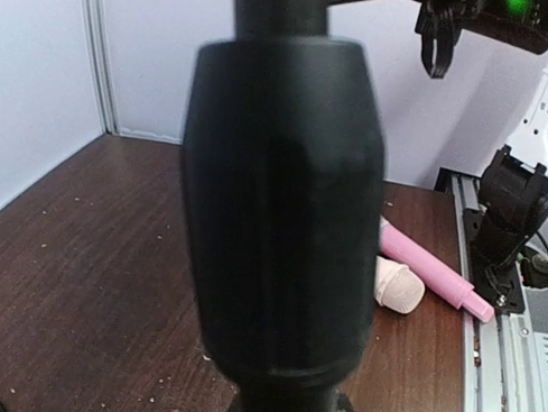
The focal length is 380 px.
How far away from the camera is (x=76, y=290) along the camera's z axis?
399 millimetres

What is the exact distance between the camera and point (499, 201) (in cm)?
36.6

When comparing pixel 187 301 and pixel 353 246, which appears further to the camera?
pixel 187 301

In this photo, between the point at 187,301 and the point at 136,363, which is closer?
the point at 136,363

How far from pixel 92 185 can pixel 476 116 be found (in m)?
0.654

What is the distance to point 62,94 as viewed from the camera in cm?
65.0

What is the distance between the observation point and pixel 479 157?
0.592 metres

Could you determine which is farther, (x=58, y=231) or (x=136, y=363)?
(x=58, y=231)

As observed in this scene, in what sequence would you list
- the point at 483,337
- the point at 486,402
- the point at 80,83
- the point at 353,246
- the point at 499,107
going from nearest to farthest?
the point at 353,246 < the point at 486,402 < the point at 483,337 < the point at 499,107 < the point at 80,83

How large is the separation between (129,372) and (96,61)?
65.3 cm

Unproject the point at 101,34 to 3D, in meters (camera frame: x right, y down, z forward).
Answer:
(-0.364, -0.361, 0.685)

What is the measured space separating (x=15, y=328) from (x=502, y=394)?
52.7cm

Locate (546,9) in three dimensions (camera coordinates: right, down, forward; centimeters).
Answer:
(14.9, -11.0, 15.2)

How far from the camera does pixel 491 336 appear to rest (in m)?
0.347

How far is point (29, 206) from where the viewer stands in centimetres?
53.9

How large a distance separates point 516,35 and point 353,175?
21.1cm

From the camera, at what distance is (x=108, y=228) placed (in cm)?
49.4

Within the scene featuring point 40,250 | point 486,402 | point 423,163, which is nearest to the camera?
point 486,402

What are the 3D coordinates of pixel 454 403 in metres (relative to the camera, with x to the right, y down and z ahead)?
(0.166, 0.182, 0.288)

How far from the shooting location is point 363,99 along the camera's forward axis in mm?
42

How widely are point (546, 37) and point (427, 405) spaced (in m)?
0.307

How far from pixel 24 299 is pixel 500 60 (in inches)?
29.60

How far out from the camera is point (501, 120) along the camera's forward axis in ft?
1.783
